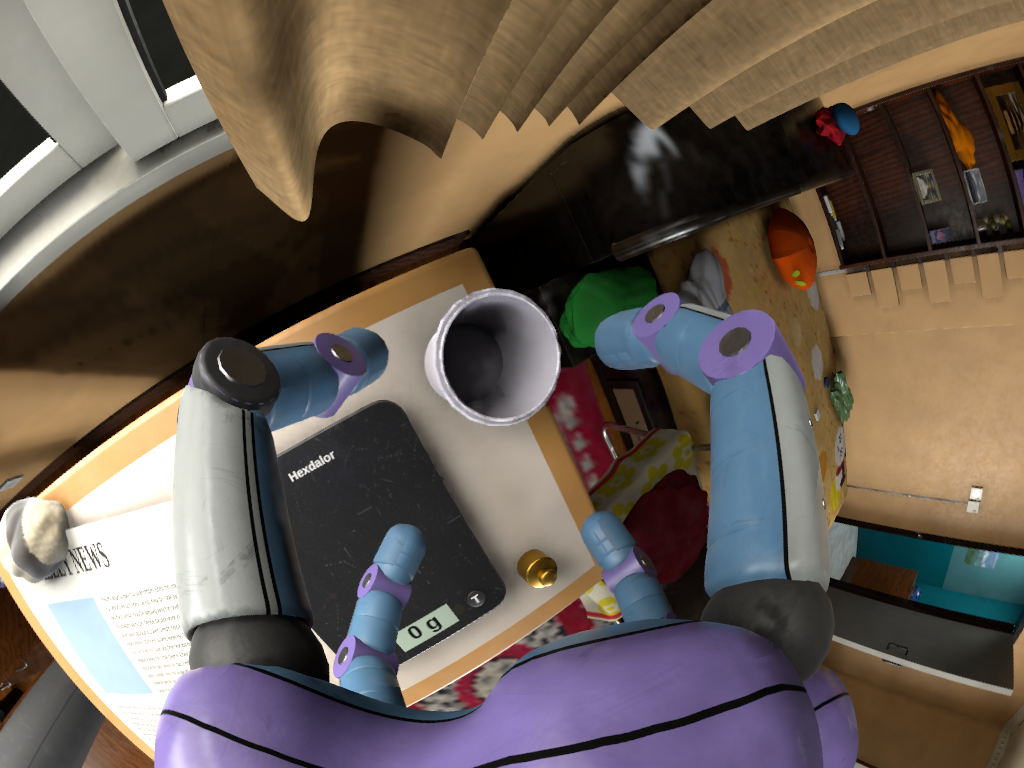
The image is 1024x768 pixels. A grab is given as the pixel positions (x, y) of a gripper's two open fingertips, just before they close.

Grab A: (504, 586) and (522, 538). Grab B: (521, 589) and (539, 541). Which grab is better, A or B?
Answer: B

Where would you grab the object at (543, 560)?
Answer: [[515, 586], [552, 545]]

